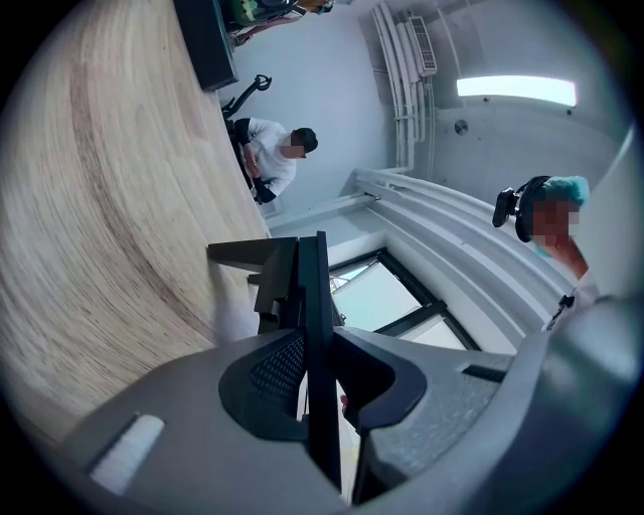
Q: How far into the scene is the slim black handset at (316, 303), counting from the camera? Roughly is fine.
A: 10 centimeters
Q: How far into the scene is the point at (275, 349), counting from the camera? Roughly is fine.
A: 7 centimeters
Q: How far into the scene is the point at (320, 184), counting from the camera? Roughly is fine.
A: 221 centimeters
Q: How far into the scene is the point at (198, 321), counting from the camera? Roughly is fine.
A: 9 centimeters
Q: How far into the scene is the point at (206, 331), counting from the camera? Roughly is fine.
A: 10 centimeters
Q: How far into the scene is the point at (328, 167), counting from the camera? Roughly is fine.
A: 210 centimeters
